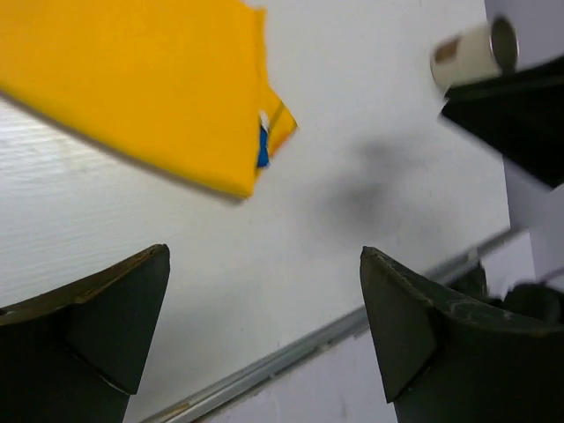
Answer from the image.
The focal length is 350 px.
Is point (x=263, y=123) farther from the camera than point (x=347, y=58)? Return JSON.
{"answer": false}
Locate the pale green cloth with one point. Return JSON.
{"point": null}
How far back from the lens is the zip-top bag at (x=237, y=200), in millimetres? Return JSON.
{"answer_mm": null}
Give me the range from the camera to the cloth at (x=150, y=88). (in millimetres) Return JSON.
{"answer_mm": 257}
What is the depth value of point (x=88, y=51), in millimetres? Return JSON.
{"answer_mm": 236}
